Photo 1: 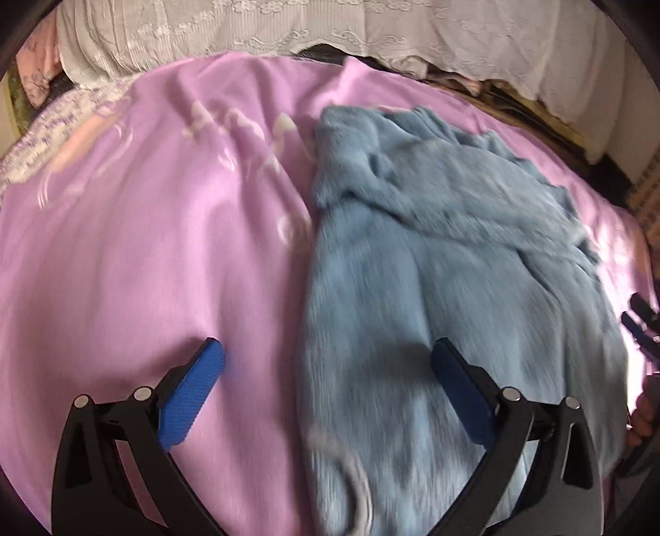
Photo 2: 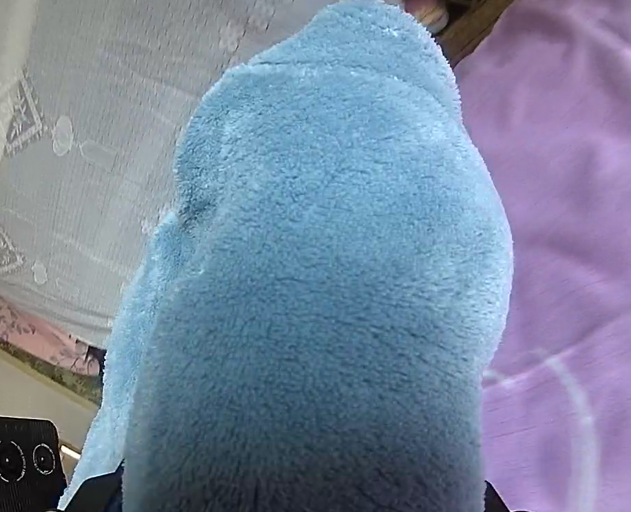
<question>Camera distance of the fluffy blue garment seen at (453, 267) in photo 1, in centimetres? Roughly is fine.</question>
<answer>14 centimetres</answer>
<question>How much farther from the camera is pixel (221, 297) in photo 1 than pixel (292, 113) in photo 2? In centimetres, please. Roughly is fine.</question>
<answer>2 centimetres</answer>
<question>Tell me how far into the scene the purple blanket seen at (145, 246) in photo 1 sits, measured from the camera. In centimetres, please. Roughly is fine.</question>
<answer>12 centimetres</answer>
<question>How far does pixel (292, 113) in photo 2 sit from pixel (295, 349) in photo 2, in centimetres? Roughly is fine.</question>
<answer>6 centimetres</answer>
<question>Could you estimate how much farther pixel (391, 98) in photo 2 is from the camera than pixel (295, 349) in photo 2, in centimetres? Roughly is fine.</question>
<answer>3 centimetres</answer>
